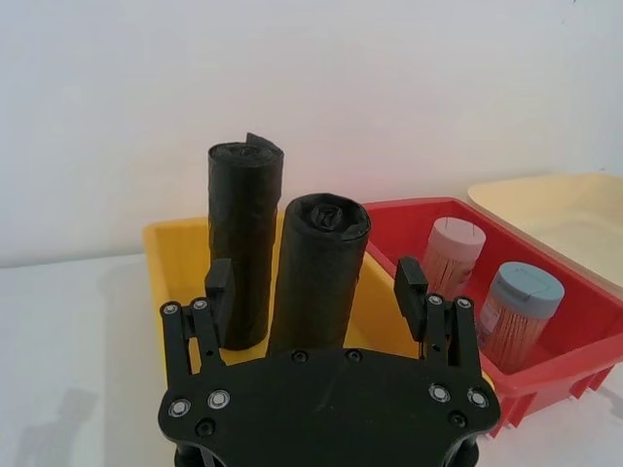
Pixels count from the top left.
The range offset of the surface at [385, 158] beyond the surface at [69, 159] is 0.130 metres.
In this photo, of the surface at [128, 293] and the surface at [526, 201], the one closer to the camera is the surface at [128, 293].
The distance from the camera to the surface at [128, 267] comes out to 0.428 metres.
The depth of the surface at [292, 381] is 0.113 metres.
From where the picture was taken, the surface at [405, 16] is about 0.406 metres away.
